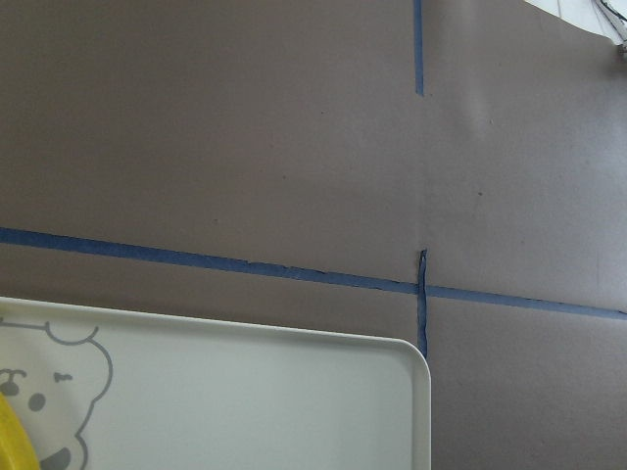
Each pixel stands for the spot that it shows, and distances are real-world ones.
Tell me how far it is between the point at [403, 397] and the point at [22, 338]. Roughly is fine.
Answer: about 29 cm
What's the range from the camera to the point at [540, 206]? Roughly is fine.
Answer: about 52 cm
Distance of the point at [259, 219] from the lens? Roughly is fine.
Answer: about 37 cm
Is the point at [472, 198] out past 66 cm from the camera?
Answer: no
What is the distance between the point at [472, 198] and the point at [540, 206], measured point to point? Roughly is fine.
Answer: about 10 cm
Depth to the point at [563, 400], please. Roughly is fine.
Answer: about 47 cm
